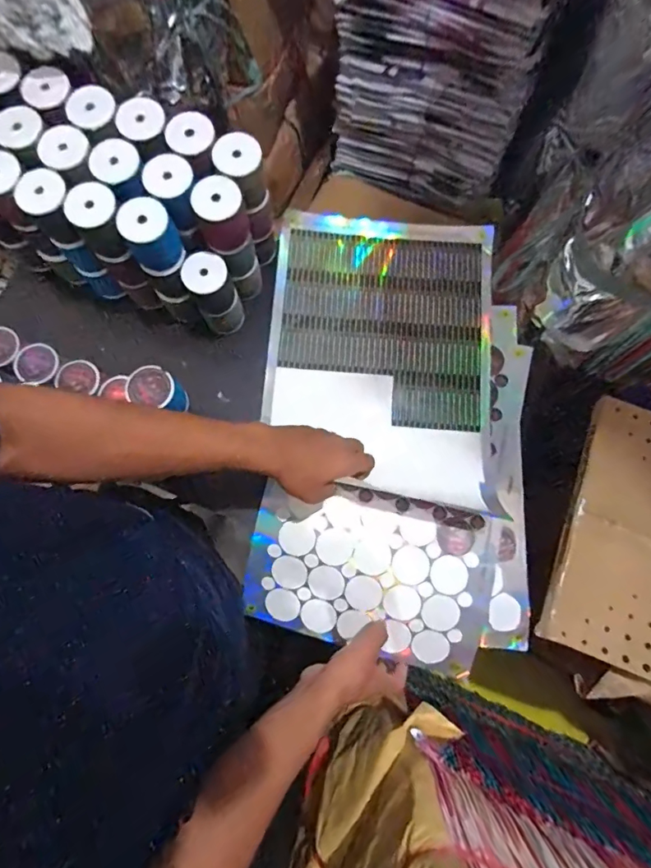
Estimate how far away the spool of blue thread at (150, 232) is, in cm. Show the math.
Edge pixels: (129, 200), (172, 273)
Actual span: about 9.9 cm
Span in pixels = sqrt((172 - 129)^2 + (273 - 200)^2) = 85 px
Focal length: about 460 px
Depth = focal length * actual span / span in pixels = 460 * 9.9 / 85 = 53.6 cm
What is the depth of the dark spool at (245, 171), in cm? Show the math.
Edge pixels: (217, 139), (266, 202)
Actual span: about 9.6 cm
Span in pixels = sqrt((266 - 217)^2 + (202 - 139)^2) = 80 px
Depth = focal length * actual span / span in pixels = 460 * 9.6 / 80 = 55.2 cm
